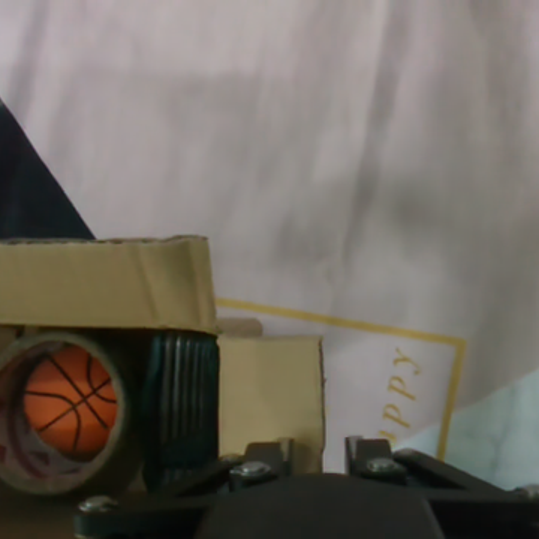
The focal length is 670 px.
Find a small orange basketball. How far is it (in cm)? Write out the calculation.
Position in the image: (71, 404)
Edges: (35, 366), (106, 437)
Size in pixels = √((106 − 35)² + (437 − 366)²) = 100 px
Real size ≈ 5.7 cm
Distance = focal length × real size ÷ size in pixels = 670 × 5.7 ÷ 100 = 38.2 cm
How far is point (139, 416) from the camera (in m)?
0.371
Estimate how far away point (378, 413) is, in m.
0.422
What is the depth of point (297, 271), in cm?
42.8
